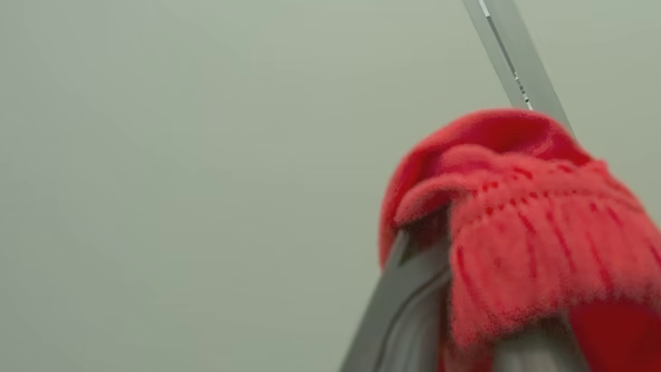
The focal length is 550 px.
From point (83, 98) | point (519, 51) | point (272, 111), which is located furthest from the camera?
point (519, 51)

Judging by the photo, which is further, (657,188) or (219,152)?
(657,188)

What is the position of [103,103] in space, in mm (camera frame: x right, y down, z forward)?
(-192, -73, 512)

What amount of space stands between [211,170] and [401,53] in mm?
260

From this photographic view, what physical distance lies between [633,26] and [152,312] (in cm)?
80.6

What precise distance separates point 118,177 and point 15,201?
7.4cm

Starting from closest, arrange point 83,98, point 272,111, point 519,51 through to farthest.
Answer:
point 83,98 < point 272,111 < point 519,51

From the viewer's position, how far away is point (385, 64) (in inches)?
24.79

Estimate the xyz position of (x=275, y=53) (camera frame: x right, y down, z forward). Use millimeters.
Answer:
(-55, -138, 580)

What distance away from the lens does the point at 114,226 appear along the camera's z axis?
497mm

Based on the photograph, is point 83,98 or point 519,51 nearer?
point 83,98

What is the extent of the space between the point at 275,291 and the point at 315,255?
0.168 feet

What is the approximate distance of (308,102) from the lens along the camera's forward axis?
58.4 centimetres

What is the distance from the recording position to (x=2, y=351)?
0.453 metres

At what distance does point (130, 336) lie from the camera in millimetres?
487

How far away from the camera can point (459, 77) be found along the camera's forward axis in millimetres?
668

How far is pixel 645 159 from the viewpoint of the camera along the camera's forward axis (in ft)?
2.535

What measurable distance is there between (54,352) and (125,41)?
0.265 meters

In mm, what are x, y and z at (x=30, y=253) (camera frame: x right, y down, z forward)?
(-225, 50, 470)

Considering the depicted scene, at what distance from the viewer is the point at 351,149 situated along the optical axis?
0.594 meters

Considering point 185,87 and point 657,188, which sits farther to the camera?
point 657,188

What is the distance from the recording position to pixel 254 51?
22.51 inches

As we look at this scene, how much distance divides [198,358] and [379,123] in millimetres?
293
